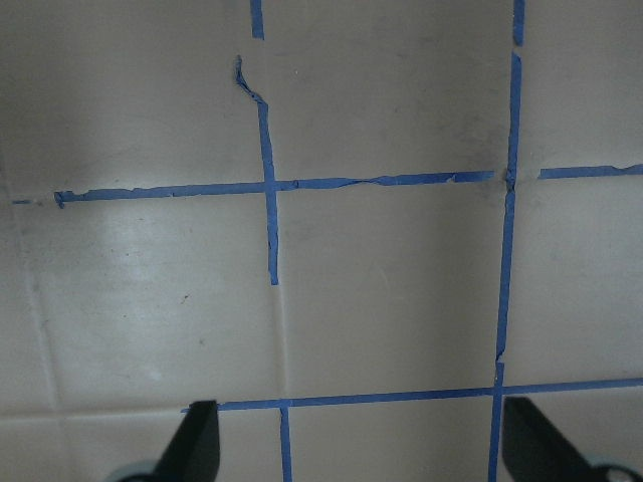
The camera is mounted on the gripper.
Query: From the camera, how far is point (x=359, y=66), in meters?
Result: Approximately 0.430 meters.
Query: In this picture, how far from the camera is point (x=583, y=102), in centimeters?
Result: Approximately 44.5 centimeters.
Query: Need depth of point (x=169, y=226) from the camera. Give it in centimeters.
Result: Approximately 46.0 centimeters.
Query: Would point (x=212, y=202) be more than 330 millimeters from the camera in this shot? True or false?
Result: True.
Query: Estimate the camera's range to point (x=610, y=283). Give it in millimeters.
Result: Approximately 492 millimeters.
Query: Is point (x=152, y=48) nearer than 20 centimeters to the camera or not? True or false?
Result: False.
